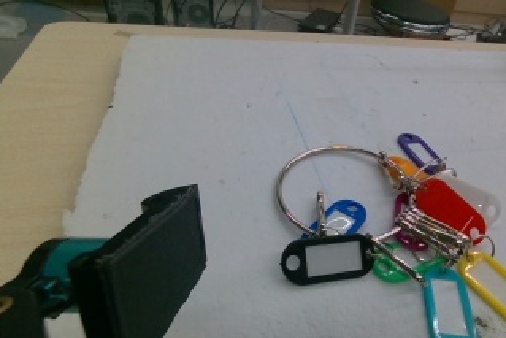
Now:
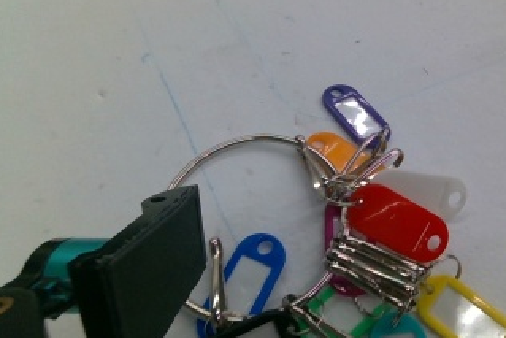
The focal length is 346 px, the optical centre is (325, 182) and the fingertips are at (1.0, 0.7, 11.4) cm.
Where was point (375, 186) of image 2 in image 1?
[437, 180]
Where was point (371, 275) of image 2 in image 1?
[431, 231]
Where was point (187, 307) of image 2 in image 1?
[299, 223]
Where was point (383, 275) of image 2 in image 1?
[439, 231]
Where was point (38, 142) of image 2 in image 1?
[206, 121]
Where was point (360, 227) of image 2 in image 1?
[424, 207]
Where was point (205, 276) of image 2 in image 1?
[312, 210]
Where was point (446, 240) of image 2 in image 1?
[484, 233]
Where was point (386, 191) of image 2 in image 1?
[444, 185]
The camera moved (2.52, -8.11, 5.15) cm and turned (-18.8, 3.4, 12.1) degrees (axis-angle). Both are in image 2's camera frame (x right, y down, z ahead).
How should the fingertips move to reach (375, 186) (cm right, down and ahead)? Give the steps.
In image 1: (437, 180)
Lens distortion: small
Without the rotation = (437, 180) rotated by (18.8, -3.4, -12.1) degrees = (406, 41)
Disparity in y = 41 - 186 = -145 px
Pixels from centre = 41 - 182 = -141 px
Depth = (focal length × move down - pixels from centre × move ahead) / disparity = (346 × (-8.11) - (-141) × 5.15) / (-145) = (-2806.06 - (-726.15)) / (-145) = -2079.91 / (-145) = 14.3 cm
Right of the camera = (x - centre x) × depth / focal length = (375 - 325) × 14.3 / 346 = 2.1 cm
Down from the camera = (y - centre y) × depth / focal length = (186 - 182) × 14.3 / 346 = 0.2 cm
From the fingertips = (right, down, depth) - fingertips = (2.1, 0.2, 14.3) - (1.0, 0.7, 11.4) = (1.1, -0.5, 2.9) cm
If I closed now, would that point be between the fingertips? no
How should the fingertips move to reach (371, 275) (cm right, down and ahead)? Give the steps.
In image 1: (431, 231)
Lens distortion: small
Without the rotation = (431, 231) rotated by (18.8, -3.4, -12.1) degrees = (406, 96)
Disparity in y = 96 - 275 = -179 px
Pixels from centre = 96 - 182 = -86 px
Depth = (focal length × move down - pixels from centre × move ahead) / disparity = (346 × (-8.11) - (-86) × 5.15) / (-179) = (-2806.06 - (-442.9)) / (-179) = -2363.16 / (-179) = 13.2 cm
Right of the camera = (x - centre x) × depth / focal length = (371 - 325) × 13.2 / 346 = 1.8 cm
Down from the camera = (y - centre y) × depth / focal length = (275 - 182) × 13.2 / 346 = 3.5 cm
From the fingertips = (right, down, depth) - fingertips = (1.8, 3.5, 13.2) - (1.0, 0.7, 11.4) = (0.8, 2.8, 1.8) cm
If I closed now, would that point be between the fingertips? no
